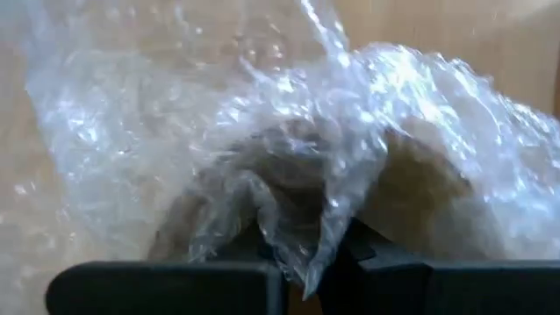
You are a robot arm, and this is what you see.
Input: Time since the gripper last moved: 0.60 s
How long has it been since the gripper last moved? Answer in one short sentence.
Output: It has been 0.60 s since the gripper last moved.
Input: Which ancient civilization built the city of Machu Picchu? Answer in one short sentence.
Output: The Inca built Machu Picchu.
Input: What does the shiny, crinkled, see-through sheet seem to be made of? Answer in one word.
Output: Plastic
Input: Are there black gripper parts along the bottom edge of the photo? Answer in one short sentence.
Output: Yes, black gripper parts are visible along the bottom edge.
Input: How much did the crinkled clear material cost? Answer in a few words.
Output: Can't tell from the photo
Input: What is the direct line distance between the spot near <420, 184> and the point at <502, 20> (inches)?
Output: 5 in
